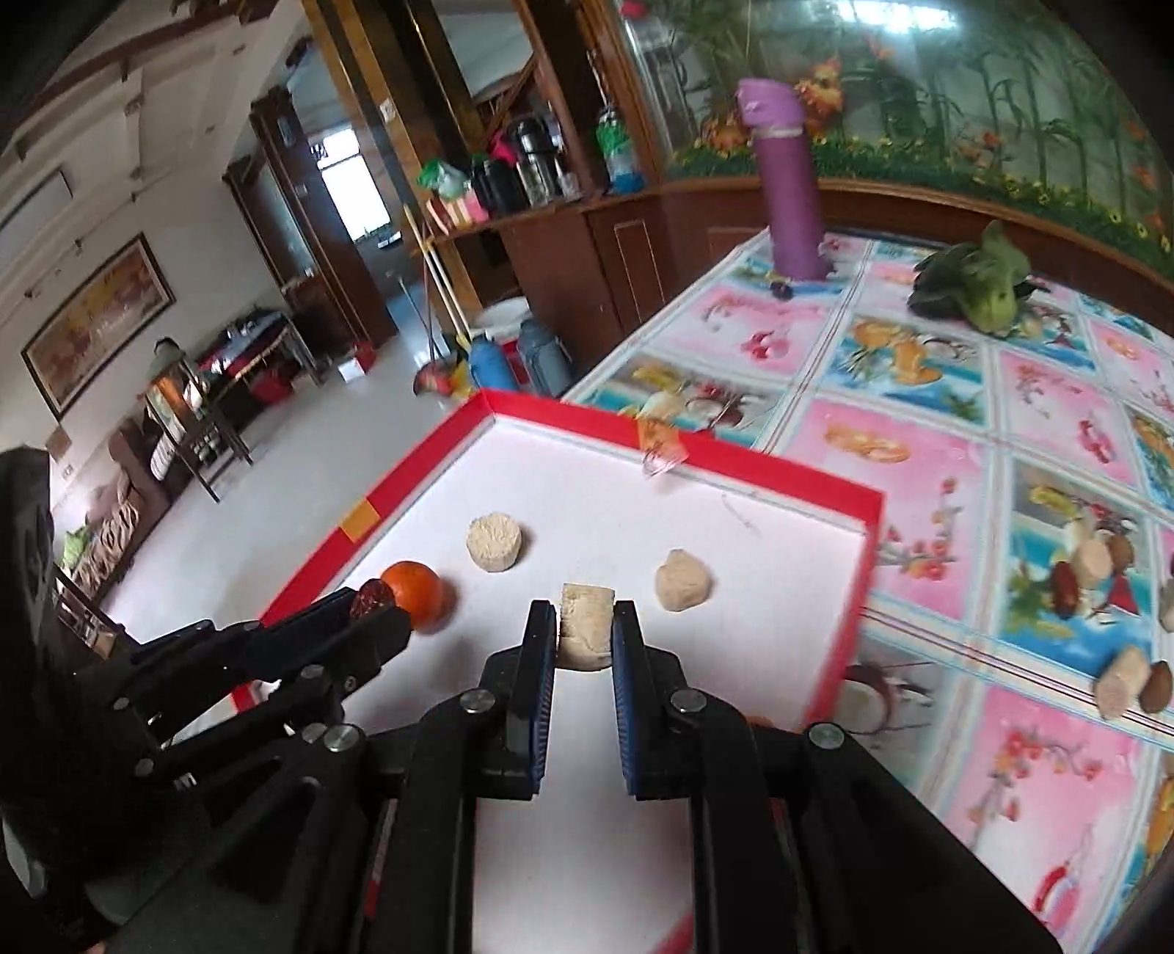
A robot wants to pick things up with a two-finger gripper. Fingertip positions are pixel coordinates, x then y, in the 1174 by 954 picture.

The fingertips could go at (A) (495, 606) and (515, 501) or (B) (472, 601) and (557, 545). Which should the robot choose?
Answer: A

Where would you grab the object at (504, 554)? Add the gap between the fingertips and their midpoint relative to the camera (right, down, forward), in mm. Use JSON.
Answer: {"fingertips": [[459, 575], [542, 525]], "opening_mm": 51, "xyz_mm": [-42, 28, 230]}

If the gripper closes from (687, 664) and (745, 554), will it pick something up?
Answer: No

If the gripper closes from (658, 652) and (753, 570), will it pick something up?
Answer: No

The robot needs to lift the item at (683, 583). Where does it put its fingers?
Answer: [[631, 594], [734, 582]]

